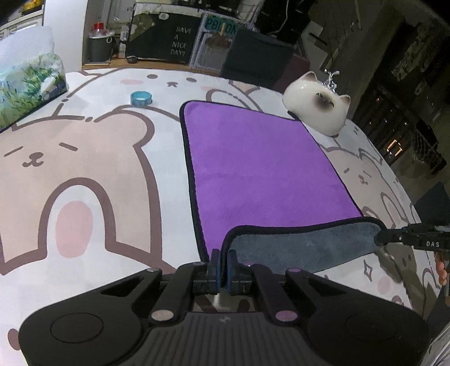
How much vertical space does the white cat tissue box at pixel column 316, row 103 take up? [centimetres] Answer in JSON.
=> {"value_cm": 10.5}
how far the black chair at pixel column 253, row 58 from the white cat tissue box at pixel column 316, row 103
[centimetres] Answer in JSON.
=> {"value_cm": 77.4}
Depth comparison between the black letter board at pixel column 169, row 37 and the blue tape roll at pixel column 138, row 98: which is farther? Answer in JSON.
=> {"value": "black letter board"}
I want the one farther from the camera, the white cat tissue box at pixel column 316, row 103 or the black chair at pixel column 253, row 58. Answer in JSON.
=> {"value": "black chair"}
